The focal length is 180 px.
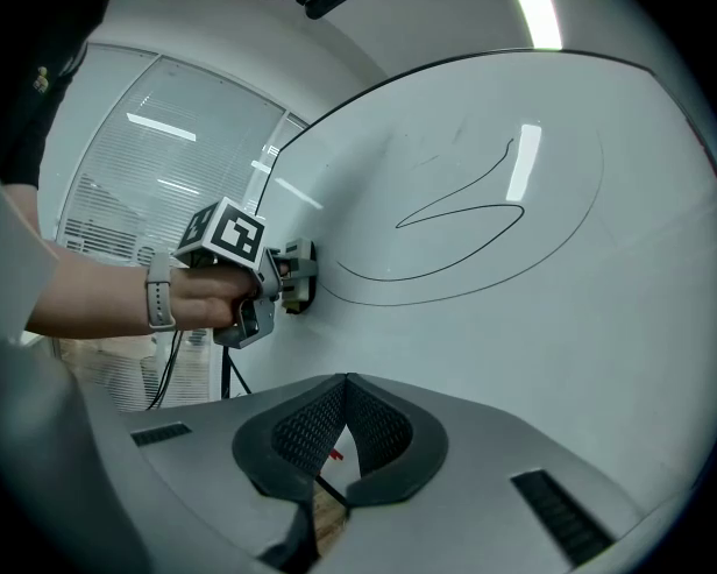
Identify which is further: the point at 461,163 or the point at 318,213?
the point at 318,213

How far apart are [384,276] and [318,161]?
37.4cm

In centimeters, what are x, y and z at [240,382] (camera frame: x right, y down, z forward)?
(-41.4, 34.1, 50.5)

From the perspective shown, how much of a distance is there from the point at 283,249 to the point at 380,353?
1.108 feet

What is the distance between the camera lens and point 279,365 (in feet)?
1.14

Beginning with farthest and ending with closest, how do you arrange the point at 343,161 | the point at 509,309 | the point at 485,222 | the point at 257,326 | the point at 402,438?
1. the point at 343,161
2. the point at 257,326
3. the point at 485,222
4. the point at 509,309
5. the point at 402,438

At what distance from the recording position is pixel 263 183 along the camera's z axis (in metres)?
0.99

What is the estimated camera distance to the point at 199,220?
0.14 m

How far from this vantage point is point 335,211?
30.8 cm

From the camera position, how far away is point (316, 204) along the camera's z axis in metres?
0.35

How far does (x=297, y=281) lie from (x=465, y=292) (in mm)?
241

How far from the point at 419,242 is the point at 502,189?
116 mm

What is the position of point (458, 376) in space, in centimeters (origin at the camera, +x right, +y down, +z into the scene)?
(10.2, 9.2, 15.6)

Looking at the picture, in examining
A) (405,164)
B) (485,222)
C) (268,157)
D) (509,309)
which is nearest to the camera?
(509,309)

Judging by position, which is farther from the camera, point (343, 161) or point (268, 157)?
point (268, 157)

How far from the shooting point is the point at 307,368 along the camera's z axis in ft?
0.96

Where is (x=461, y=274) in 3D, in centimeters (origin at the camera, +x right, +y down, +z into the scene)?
(10.9, -1.3, 17.0)

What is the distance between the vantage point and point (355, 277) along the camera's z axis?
0.26 meters

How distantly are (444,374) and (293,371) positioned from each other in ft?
0.90

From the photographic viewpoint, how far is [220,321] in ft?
0.54

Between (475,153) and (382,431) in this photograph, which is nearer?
(382,431)

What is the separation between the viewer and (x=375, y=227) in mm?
248

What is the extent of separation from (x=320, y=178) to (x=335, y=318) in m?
0.32
